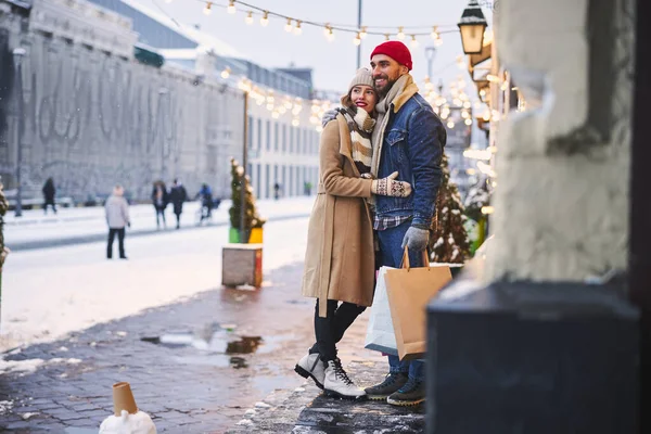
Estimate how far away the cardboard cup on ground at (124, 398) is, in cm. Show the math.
Endpoints: (119, 381), (119, 415)
Physical size ≈ 14.4 cm
Size in pixels = 415 - 381 = 34 px
Focal length ≈ 910 px
Depth = focal length · physical size / size in pixels = 910 · 14.4 / 34 = 385.4 cm
